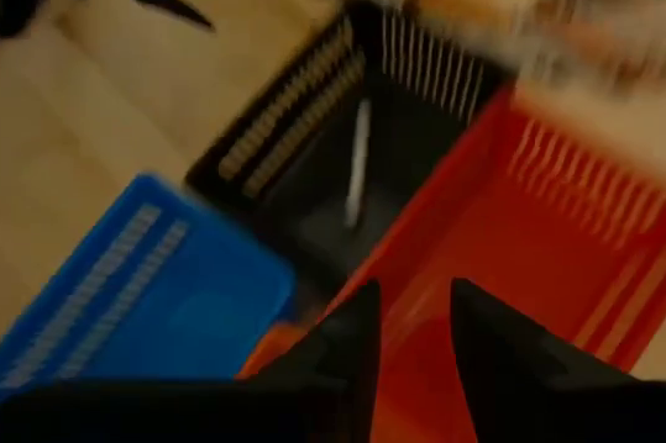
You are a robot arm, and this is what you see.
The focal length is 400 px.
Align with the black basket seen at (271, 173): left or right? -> Left.
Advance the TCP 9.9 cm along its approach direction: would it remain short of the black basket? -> Yes.
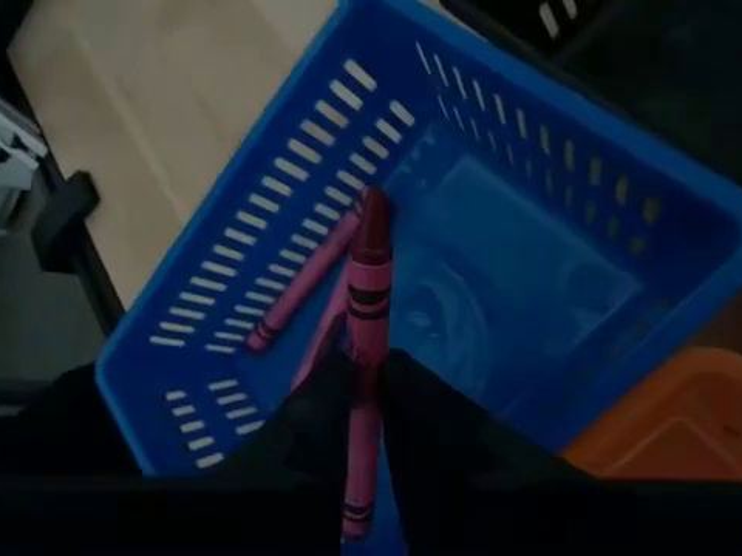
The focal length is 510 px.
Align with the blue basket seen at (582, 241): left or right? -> Right.
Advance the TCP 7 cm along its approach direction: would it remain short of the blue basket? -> No.
